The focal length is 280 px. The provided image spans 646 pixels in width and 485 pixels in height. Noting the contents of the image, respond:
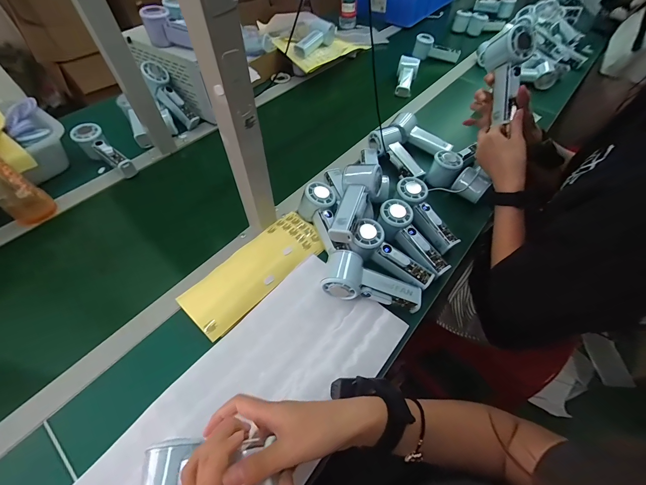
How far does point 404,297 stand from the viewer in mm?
425

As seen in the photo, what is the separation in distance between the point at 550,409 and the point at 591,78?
1206 mm

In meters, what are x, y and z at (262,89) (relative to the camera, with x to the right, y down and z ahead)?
(-0.176, -0.446, 0.818)

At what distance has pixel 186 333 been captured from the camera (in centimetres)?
47.5

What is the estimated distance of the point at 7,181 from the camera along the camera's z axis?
1.501 ft

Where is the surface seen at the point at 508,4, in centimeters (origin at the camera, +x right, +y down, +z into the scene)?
(69.0, -88.6, 104.6)

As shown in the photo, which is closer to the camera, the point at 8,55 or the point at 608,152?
the point at 608,152

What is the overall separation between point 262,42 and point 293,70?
11.2 cm

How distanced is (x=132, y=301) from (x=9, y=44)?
200.1 cm

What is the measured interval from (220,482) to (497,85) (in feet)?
2.173

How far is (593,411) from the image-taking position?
98.6cm

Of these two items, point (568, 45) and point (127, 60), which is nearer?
point (127, 60)

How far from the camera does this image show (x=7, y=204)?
476 millimetres

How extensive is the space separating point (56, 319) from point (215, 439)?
3.238ft

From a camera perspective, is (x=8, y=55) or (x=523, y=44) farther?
(x=8, y=55)

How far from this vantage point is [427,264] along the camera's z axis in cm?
46.6

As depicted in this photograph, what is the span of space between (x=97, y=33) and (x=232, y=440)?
623 millimetres

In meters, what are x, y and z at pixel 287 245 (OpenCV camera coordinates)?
(-0.060, 0.006, 0.480)

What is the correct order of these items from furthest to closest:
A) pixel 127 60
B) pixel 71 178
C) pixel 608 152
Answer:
pixel 71 178, pixel 127 60, pixel 608 152

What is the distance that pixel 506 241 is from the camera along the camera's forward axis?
0.467 m

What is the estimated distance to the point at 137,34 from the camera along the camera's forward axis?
64.5 centimetres

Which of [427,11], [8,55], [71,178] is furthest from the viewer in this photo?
[8,55]

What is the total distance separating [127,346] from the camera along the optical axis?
1.338 feet
